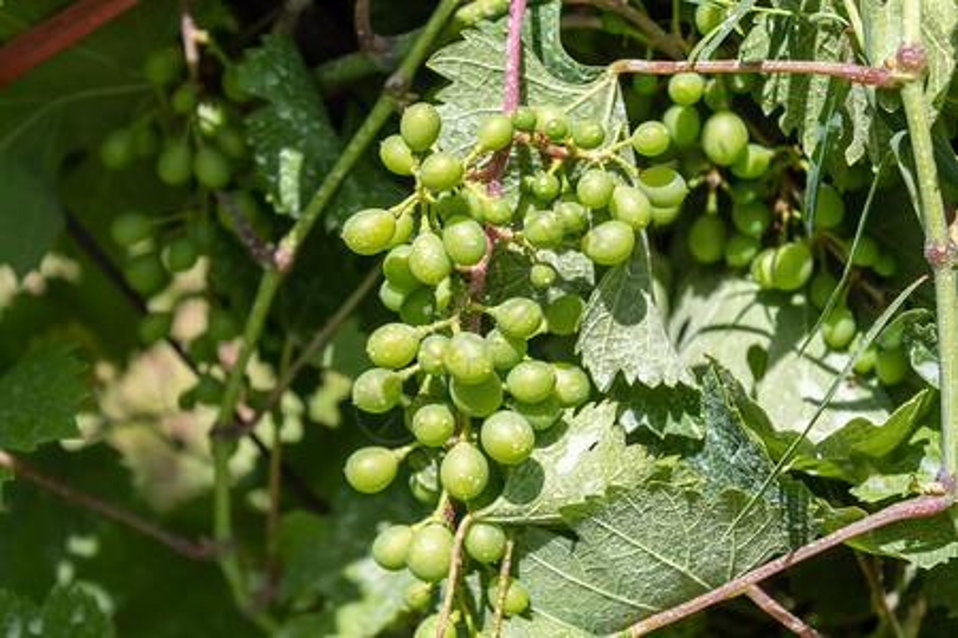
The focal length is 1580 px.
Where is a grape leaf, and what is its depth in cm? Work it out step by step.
Pixel: (769, 351)
Edge pixels: (680, 290), (882, 422)
Size in pixels = √((882 - 680)² + (422 - 290)²) = 241 px
Physical size ≈ 6.4 cm
Depth = focal length · physical size / size in pixels = 1580 · 6.4 / 241 = 42.0 cm
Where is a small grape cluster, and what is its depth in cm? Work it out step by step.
Pixel: (446, 313)
Edge pixels: (420, 628), (543, 105)
Size in pixels = √((543 - 420)² + (628 - 105)²) = 537 px
Physical size ≈ 12.2 cm
Depth = focal length · physical size / size in pixels = 1580 · 12.2 / 537 = 35.9 cm
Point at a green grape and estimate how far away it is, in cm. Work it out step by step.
Pixel: (465, 471)
Edge pixels: (465, 443), (465, 498)
Size in pixels = 498 - 443 = 55 px
Physical size ≈ 1.2 cm
Depth = focal length · physical size / size in pixels = 1580 · 1.2 / 55 = 34.5 cm
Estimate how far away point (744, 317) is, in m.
0.43
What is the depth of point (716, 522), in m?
0.36
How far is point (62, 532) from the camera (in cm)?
56.6
